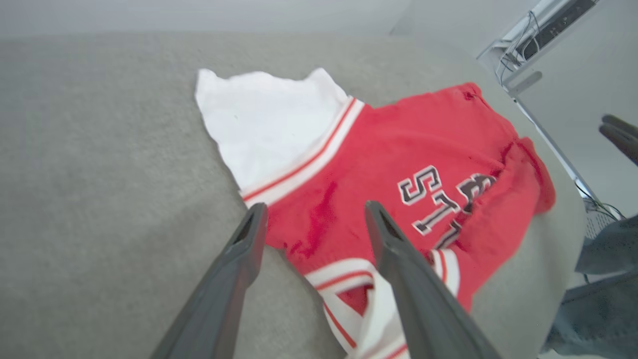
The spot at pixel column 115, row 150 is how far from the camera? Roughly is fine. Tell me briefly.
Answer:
I'd say 186 millimeters.
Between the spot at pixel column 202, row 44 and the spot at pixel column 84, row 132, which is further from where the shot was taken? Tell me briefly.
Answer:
That's the spot at pixel column 202, row 44.
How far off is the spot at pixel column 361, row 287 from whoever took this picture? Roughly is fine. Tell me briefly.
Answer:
I'd say 186 millimeters.
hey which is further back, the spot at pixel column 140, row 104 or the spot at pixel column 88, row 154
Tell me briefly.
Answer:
I think the spot at pixel column 140, row 104.
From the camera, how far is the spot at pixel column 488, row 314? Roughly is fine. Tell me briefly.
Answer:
Roughly 231 millimeters.
